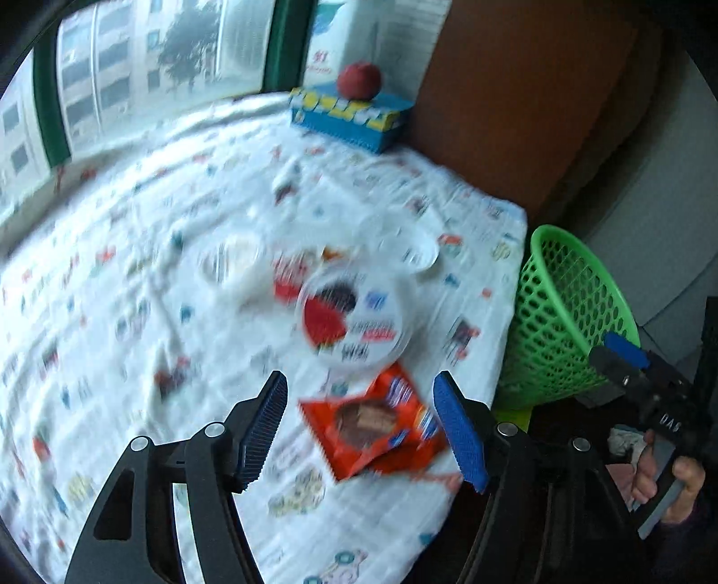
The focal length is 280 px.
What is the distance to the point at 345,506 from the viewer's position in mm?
161

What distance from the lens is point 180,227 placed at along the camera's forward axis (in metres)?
0.277

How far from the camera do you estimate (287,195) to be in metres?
0.342

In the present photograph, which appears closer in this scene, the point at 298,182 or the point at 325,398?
the point at 325,398

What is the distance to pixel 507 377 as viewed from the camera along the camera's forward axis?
0.365m

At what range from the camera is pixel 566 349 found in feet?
0.828

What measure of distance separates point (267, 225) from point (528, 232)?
0.453m

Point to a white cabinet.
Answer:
(664, 225)

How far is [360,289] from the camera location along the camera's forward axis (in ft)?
0.659

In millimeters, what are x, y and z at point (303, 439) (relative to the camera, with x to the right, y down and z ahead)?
(-42, 101, 188)

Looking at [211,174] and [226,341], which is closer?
[226,341]

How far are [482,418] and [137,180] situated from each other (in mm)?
540

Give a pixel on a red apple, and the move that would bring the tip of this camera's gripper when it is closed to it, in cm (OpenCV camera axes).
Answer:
(359, 81), offset (0.2, -43.3, 24.2)

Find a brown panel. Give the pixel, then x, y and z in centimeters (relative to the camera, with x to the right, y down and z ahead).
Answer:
(516, 99), at (25.9, -33.7, 30.1)

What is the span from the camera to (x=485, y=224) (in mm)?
386

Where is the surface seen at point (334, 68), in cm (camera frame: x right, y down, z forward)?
(-8.5, -84.2, 70.8)

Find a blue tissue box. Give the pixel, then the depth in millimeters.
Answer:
(350, 117), 414 millimeters

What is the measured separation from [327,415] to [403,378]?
6.9cm

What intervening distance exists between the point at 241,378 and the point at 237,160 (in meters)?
0.360

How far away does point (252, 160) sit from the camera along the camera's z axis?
15.08 inches

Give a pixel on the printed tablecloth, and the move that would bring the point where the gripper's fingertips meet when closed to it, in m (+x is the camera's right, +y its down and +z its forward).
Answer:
[135, 270], offset (-0.250, -0.074, 0.103)

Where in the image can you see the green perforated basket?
(570,310)

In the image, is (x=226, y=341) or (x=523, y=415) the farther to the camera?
(x=523, y=415)
